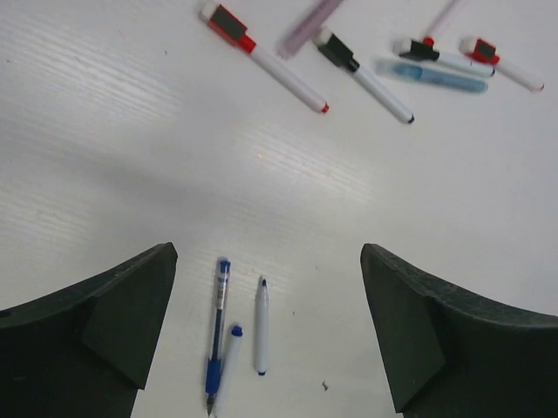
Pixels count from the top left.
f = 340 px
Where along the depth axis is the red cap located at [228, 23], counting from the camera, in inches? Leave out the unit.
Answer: 8.7
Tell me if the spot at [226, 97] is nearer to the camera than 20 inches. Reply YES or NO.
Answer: YES
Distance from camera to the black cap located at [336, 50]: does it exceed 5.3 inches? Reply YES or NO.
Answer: YES
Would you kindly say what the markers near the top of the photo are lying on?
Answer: The markers are lying on a smooth white surface that looks like a desk.
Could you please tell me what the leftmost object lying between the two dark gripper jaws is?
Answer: A pen with blue ends
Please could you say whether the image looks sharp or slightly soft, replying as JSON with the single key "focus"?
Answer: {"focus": "slightly soft"}
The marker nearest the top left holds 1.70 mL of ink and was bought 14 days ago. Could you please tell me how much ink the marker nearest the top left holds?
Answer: The marker nearest the top left holds 1.70 mL of ink.
